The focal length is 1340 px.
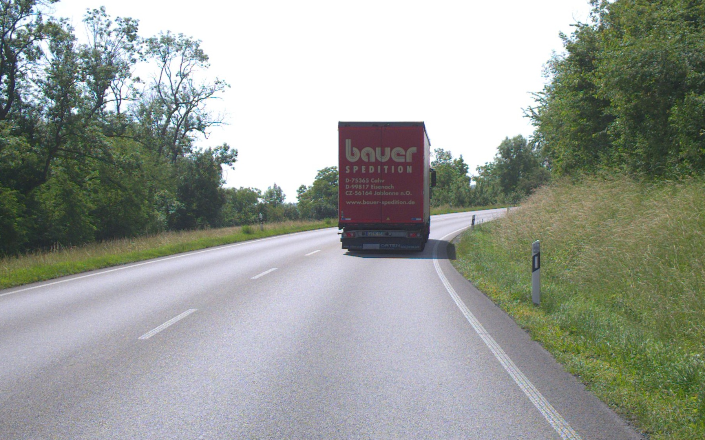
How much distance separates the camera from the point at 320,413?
9837 mm

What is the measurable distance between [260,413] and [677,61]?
22.1 m

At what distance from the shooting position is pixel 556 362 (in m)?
13.0

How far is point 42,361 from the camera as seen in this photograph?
42.6ft

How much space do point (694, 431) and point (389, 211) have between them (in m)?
30.2

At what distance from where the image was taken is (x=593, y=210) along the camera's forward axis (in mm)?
32693

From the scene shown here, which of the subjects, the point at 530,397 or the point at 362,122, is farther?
the point at 362,122

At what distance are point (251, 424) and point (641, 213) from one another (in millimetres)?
18743

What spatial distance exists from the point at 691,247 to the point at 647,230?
381cm

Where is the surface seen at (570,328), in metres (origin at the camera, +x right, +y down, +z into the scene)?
(2.62, 1.30, 16.19)

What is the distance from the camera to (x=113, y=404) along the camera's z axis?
10245 millimetres

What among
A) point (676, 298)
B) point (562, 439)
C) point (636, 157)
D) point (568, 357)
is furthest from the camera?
point (636, 157)

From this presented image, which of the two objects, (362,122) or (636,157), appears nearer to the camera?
(636,157)

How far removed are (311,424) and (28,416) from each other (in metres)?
2.07

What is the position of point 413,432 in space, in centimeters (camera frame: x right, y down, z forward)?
(41, 144, 916)

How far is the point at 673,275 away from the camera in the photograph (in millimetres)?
19714

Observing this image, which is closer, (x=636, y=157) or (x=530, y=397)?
(x=530, y=397)

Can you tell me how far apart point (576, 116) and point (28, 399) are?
41.1m

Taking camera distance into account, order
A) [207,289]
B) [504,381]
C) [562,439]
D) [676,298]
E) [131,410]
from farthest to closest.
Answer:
[207,289] → [676,298] → [504,381] → [131,410] → [562,439]

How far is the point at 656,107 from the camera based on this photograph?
32.6 m

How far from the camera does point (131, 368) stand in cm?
1235

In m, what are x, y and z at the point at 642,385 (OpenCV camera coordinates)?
(2.47, 1.40, 11.47)

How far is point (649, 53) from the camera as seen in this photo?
98.7 feet
